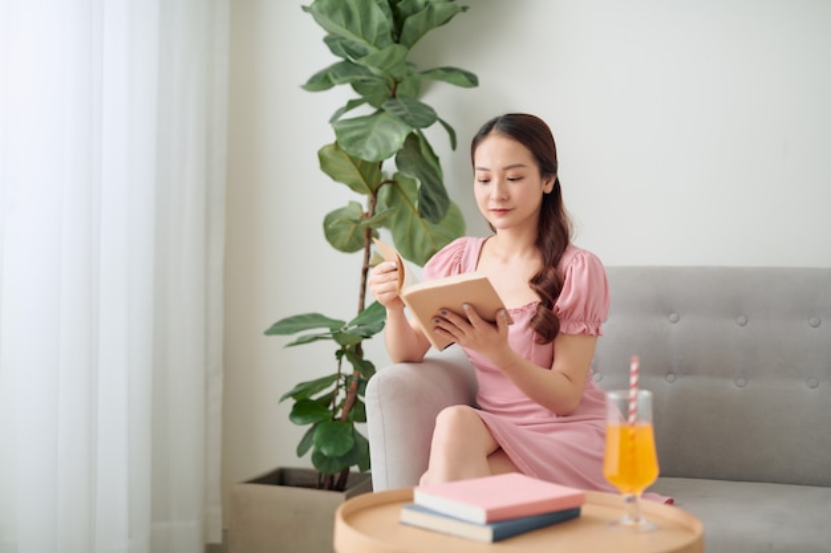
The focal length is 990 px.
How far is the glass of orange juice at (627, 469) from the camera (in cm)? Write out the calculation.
Edges: (631, 389), (631, 526)
Actual size ≈ 19.1 cm
Size in the image = 526 − 389 = 137 px
Depth = focal length × actual size ÷ size in the image = 990 × 19.1 ÷ 137 = 138.0 cm
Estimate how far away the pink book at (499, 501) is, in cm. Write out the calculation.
Edges: (428, 509), (573, 488)
Actual size ≈ 20.6 cm
Size in the image = √((573 − 428)² + (509 − 488)²) = 147 px
Depth = focal length × actual size ÷ size in the image = 990 × 20.6 ÷ 147 = 138.7 cm
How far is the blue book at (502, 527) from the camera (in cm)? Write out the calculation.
Edges: (400, 513), (577, 517)
Actual size ≈ 24.4 cm
Size in the image = √((577 − 400)² + (517 − 513)²) = 177 px
Depth = focal length × actual size ÷ size in the image = 990 × 24.4 ÷ 177 = 136.5 cm
